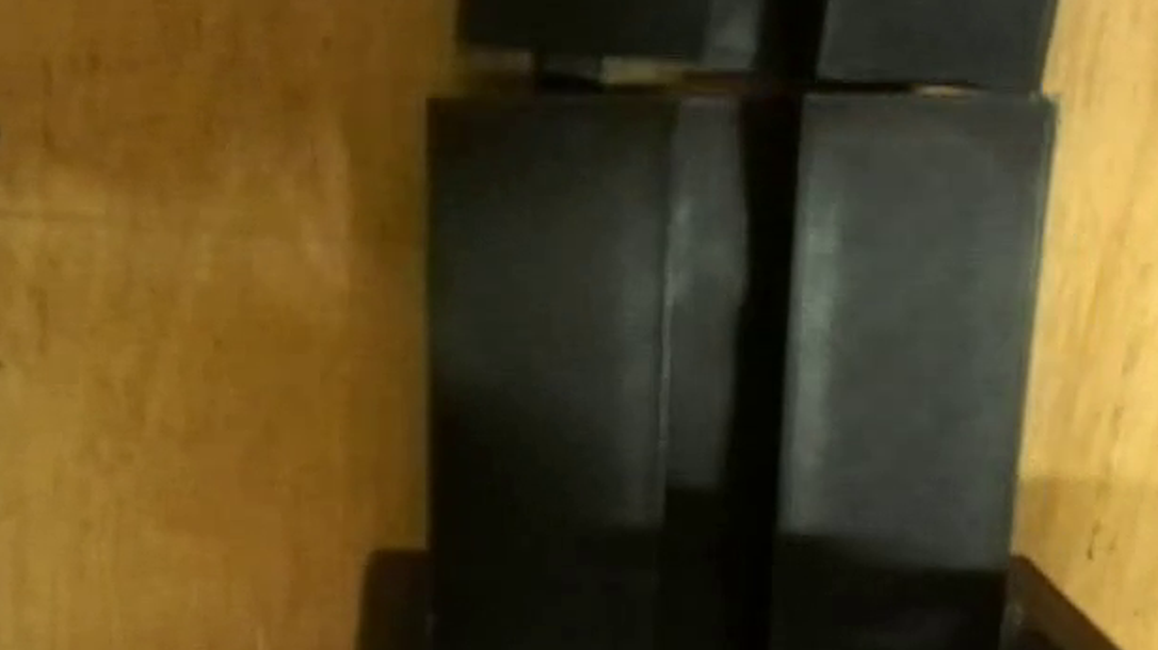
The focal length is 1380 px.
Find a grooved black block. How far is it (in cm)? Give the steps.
Pixel: (921, 162)
Endpoints: (778, 501), (1011, 517)
Size in pixels = sqrt((1011 - 778)**2 + (517 - 501)**2) = 234 px
Real size ~ 2.5 cm
Distance = focal length * real size / size in pixels = 1380 * 2.5 / 234 = 14.7 cm
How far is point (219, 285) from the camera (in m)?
0.163
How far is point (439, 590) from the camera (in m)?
0.149
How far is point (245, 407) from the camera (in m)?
0.168
